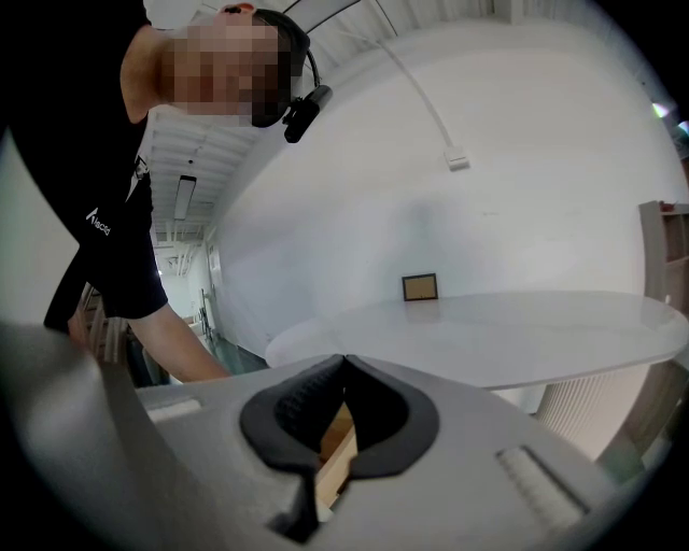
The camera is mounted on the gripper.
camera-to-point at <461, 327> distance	13.9 in
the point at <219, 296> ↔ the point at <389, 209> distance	119.8 in
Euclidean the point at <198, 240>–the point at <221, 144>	108.0 in
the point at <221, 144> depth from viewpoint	51.0 in
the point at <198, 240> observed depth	118.8 in
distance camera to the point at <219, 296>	95.7 in
